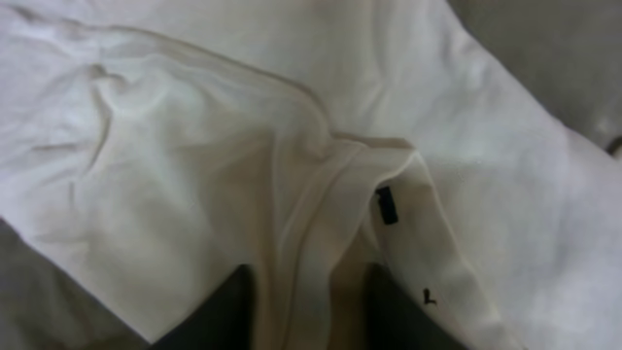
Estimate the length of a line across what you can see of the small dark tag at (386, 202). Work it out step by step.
Actual size ≈ 1.2 cm
Edges: (382, 187), (392, 224)
Apparent size = √((392 - 382)² + (224 - 187)²) = 38 px
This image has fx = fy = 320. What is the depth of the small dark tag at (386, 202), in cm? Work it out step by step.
Distance = focal length × actual size / apparent size = 320 × 1.2 / 38 = 10.1 cm
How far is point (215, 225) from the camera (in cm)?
10.7
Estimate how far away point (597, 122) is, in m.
0.090
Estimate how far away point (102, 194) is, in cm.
11.5
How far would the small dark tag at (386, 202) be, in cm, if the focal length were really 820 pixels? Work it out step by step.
Distance = focal length × actual size / apparent size = 820 × 1.2 / 38 = 25.9 cm
